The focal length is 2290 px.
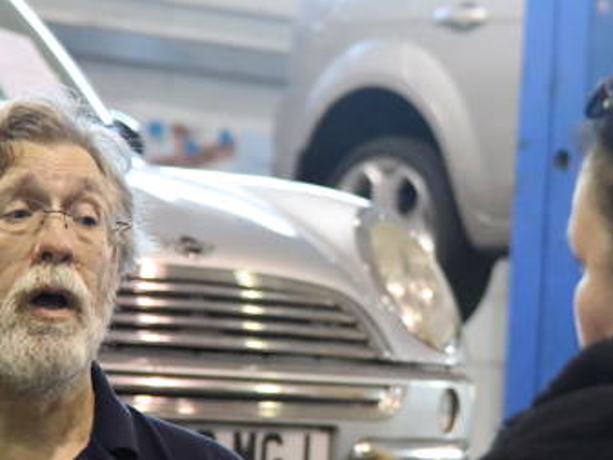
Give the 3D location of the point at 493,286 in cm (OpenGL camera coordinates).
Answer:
(84, -25, -1023)

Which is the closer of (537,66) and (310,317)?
(310,317)

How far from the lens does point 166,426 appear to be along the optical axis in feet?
8.58

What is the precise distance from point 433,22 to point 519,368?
4.80ft

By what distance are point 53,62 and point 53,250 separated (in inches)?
89.0

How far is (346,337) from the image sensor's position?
462cm

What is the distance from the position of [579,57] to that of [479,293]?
1.68m

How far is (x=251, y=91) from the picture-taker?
10357mm

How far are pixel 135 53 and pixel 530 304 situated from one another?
12.9ft

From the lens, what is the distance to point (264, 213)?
15.6 ft

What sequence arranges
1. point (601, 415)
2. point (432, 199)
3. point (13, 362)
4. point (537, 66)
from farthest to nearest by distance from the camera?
point (432, 199) > point (537, 66) > point (13, 362) > point (601, 415)

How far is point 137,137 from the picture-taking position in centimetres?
472

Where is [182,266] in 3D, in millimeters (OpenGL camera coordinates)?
(-238, -70, -4434)

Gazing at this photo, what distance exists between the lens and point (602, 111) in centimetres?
193

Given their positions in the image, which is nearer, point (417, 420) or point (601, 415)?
point (601, 415)

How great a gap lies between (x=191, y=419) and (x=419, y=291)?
759 millimetres

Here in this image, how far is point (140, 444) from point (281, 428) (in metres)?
1.87

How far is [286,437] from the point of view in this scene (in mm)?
4441

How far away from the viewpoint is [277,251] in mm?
4615

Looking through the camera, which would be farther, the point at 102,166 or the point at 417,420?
the point at 417,420

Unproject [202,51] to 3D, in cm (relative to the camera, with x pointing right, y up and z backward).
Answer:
(-45, 78, -1010)

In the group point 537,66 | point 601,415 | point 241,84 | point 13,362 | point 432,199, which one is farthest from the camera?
point 241,84

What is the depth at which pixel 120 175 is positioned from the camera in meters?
2.78
